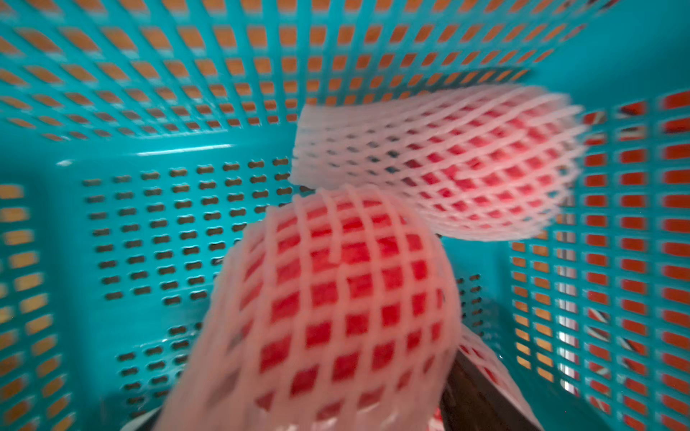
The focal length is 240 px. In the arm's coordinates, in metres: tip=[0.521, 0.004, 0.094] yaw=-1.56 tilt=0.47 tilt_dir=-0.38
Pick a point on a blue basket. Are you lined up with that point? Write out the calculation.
Blue basket: at (154, 96)
Where the gripper would land: (319, 286)
Error right in the image ≈ -0.082 m
Error up in the image ≈ 0.099 m
Image right, in the arm's axes = (cos(yaw), sin(yaw)) = (cos(-1.56), sin(-1.56)) = (0.011, -1.000)
Image up, in the arm's axes = (-sin(yaw), cos(yaw)) = (1.000, 0.011)
Move = error right * image right + error up * image up = -0.082 * (0.011, -1.000) + 0.099 * (1.000, 0.011) = (0.098, 0.083) m
Target = tip + move = (0.521, 0.004) + (0.098, 0.083) = (0.619, 0.087) m
Length of the move = sqrt(0.098^2 + 0.083^2) = 0.128 m
Lined up (within 0.02 m)? 0.128 >= 0.02, so no
